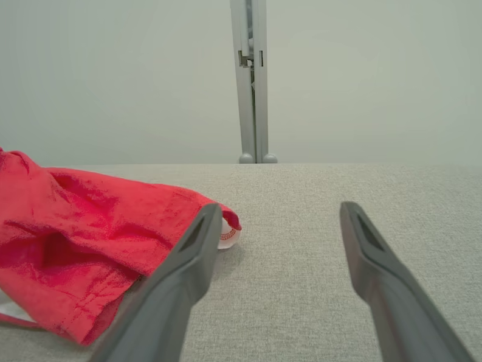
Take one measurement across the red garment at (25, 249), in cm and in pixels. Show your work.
Actual span: about 12.3 cm
Opposite edges: (7, 320), (48, 168)
Span in pixels = sqrt((48 - 7)^2 + (320 - 168)^2) = 157 px
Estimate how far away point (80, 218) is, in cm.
25.0
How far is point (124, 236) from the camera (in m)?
0.253
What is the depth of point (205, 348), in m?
0.210
